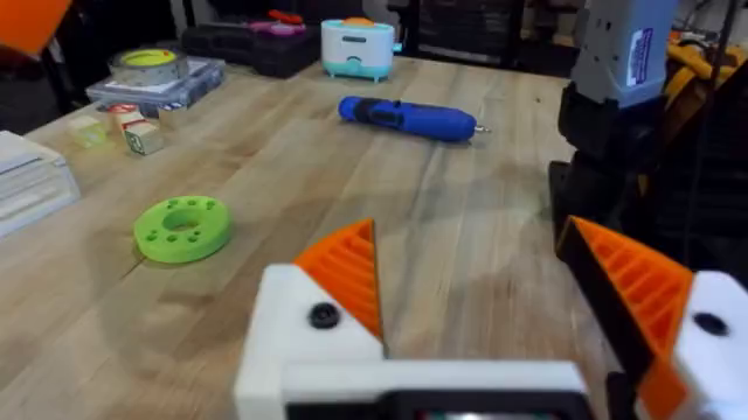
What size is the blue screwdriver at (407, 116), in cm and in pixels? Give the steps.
Real span ≈ 22.3 cm
Edge pixels: (340, 103), (484, 132)
Span in pixels = √((484 - 340)² + (132 - 103)²) = 147 px
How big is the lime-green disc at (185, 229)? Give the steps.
Real span ≈ 8.7 cm
Edge pixels: (134, 229), (229, 229)
Span in pixels = 229 - 134 = 95 px
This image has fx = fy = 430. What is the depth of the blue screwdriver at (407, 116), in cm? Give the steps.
Distance from the camera = focal length × real span / span in pixels = 430 × 22.3 / 147 = 65.2 cm
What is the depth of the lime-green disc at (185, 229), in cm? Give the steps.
Distance from the camera = focal length × real span / span in pixels = 430 × 8.7 / 95 = 39.4 cm
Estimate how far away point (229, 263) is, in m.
0.401
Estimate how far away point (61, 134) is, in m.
0.586
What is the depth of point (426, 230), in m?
0.454
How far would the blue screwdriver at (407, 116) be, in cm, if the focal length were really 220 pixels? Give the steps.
Distance from the camera = focal length × real span / span in pixels = 220 × 22.3 / 147 = 33.4 cm
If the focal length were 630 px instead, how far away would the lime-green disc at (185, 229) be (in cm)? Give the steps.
Distance from the camera = focal length × real span / span in pixels = 630 × 8.7 / 95 = 57.7 cm
